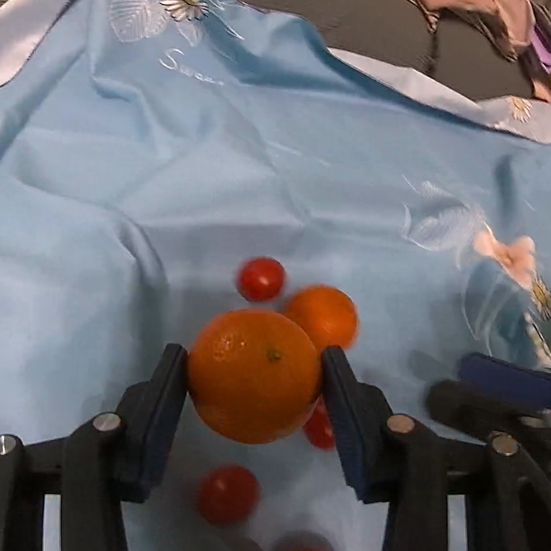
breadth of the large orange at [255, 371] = 0.04 m
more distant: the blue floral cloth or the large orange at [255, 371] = the blue floral cloth
